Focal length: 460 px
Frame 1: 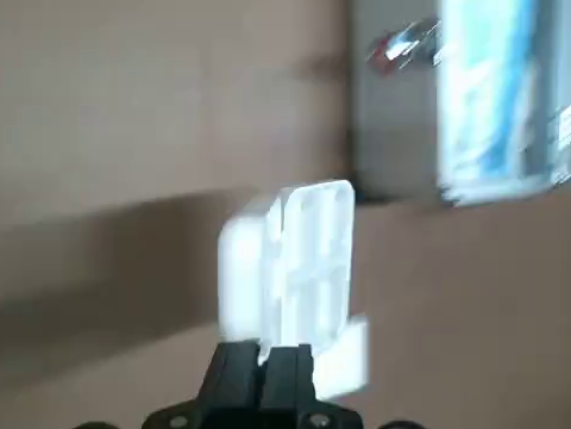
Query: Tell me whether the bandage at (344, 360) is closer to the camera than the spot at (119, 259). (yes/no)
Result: no
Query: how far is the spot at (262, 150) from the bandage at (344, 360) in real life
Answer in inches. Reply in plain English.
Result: About 8.9 inches apart.
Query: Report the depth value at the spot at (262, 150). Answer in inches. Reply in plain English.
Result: The spot at (262, 150) sits about 15.7 inches away.
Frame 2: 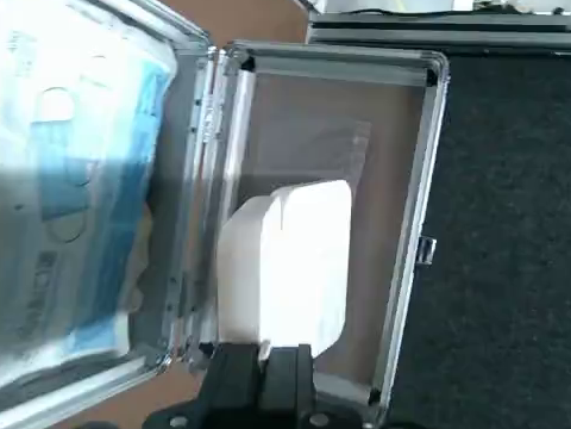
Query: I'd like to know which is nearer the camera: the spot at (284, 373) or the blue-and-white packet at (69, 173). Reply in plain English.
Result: The nearer one is the spot at (284, 373).
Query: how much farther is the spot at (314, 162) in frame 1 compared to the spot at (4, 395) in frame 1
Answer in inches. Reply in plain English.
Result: The spot at (314, 162) in frame 1 is 3.8 inches farther back.
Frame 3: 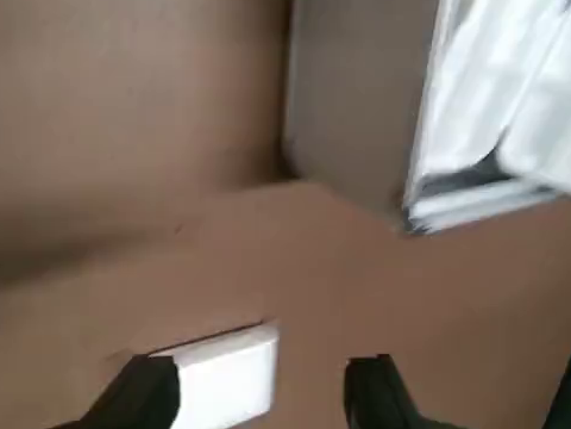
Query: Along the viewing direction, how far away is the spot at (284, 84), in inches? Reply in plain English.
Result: Roughly 11.6 inches from the viewpoint.
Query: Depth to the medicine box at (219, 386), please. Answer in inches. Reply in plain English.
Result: Maybe 13.0 inches.
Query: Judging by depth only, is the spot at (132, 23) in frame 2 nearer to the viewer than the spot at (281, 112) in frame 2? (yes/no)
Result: yes
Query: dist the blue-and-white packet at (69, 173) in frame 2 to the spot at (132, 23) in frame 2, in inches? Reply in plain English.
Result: roughly 3.9 inches
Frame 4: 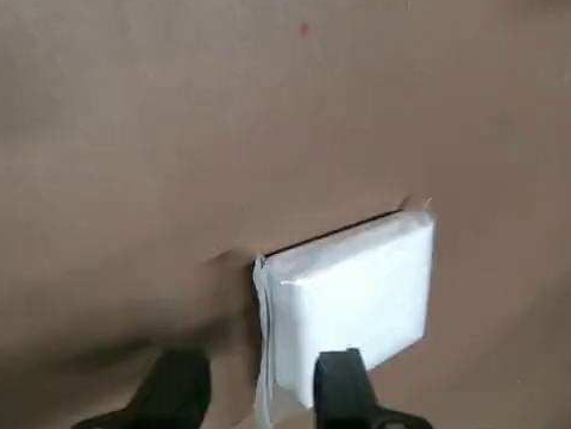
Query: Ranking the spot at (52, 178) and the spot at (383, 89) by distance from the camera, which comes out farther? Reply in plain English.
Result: The spot at (383, 89) is deeper.
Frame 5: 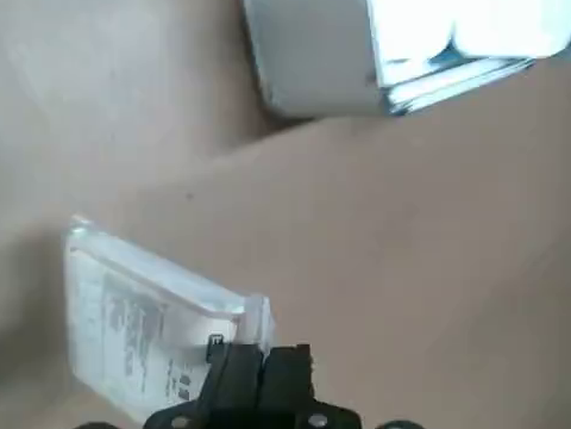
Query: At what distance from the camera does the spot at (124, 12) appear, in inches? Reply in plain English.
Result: 10.1 inches from the camera.
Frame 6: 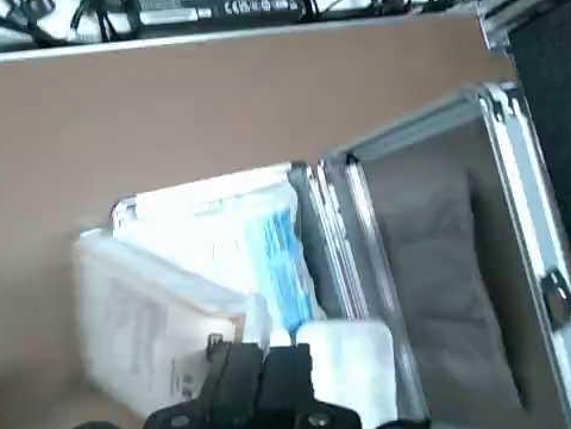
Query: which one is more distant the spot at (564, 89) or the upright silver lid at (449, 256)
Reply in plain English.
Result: The spot at (564, 89) lies farther out.
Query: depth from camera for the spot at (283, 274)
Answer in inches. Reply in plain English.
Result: About 14.8 inches.
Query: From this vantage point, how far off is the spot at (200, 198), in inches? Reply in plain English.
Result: Approximately 13.7 inches.
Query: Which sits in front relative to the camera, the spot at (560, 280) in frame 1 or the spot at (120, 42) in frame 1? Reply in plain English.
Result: The spot at (120, 42) in frame 1, it seems.
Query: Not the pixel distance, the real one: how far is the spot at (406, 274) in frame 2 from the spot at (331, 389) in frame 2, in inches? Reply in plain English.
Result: That's roughly 4.3 inches.
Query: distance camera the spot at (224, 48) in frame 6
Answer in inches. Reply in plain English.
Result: I'd say 19.5 inches.
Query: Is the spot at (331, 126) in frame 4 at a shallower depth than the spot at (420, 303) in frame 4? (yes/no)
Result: yes
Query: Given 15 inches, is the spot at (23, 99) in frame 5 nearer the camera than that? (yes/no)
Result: yes
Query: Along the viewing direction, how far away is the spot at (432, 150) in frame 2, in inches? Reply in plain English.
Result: About 11.5 inches from the camera.
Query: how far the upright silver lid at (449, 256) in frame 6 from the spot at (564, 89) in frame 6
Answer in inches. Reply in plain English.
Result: Estimated: 21.0 inches.
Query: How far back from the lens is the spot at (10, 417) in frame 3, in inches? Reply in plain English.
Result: The depth is 11.1 inches.
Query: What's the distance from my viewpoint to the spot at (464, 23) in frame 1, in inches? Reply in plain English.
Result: 14.5 inches.
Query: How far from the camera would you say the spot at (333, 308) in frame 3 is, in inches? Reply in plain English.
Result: It's about 15.8 inches away.
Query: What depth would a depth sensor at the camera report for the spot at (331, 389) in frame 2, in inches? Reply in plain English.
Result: 13.3 inches.
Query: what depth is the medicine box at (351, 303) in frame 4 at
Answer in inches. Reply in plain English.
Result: Close to 8.2 inches.
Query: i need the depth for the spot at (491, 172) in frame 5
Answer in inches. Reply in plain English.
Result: That's 20.2 inches.
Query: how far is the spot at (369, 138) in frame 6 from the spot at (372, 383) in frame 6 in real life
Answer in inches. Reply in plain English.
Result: That's roughly 7.3 inches.
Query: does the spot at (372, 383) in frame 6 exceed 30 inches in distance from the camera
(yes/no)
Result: no
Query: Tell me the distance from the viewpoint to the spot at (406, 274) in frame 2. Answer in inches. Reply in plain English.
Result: Around 11.7 inches.
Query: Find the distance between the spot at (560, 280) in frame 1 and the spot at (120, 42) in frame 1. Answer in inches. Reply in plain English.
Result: It's about 24.5 inches.
